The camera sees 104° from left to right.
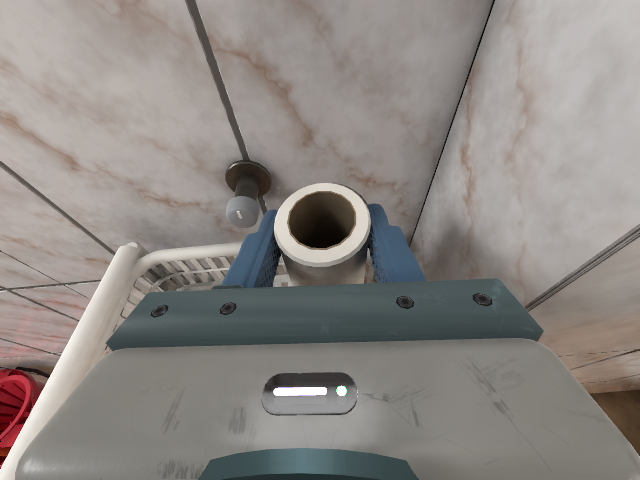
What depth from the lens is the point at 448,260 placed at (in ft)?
0.804

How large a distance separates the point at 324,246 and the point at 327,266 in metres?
0.073

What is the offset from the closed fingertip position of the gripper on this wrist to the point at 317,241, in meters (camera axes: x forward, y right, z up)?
(0.019, -0.004, -0.014)

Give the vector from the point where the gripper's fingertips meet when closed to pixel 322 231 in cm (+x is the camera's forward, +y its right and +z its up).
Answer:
(1.3, -0.1, -0.7)

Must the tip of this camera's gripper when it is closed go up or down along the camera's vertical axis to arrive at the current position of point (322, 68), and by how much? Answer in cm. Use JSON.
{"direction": "up", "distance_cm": 10.8}

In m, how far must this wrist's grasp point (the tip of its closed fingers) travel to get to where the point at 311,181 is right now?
0.103

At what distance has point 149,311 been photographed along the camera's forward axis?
0.244 ft

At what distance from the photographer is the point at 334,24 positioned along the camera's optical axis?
15.8 cm

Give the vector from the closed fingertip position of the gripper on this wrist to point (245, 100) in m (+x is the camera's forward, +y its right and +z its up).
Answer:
(0.027, -0.059, 0.093)

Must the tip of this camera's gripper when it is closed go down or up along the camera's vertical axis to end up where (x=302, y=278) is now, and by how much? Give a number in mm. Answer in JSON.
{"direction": "down", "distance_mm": 33}

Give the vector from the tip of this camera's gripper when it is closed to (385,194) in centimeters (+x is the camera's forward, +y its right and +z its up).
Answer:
(11.1, 6.9, 3.7)

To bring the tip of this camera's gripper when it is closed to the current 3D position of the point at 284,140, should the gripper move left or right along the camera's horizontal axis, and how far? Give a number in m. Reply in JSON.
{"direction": "left", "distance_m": 0.033}

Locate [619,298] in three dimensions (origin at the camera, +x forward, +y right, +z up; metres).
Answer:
(0.145, 0.173, -0.034)

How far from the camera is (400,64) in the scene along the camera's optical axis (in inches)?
7.01

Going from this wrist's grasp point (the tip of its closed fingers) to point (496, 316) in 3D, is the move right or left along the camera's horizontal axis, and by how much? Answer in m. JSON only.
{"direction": "right", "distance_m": 0.042}

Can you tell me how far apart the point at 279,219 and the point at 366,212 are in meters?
0.047

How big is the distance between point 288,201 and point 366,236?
50 millimetres

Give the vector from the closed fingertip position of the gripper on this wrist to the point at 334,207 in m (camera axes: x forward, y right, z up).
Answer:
(-0.009, 0.006, 0.007)

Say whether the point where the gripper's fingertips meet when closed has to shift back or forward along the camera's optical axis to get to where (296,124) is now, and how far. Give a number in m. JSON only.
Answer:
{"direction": "forward", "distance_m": 0.044}

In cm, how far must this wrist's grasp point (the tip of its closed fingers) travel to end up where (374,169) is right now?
11.4
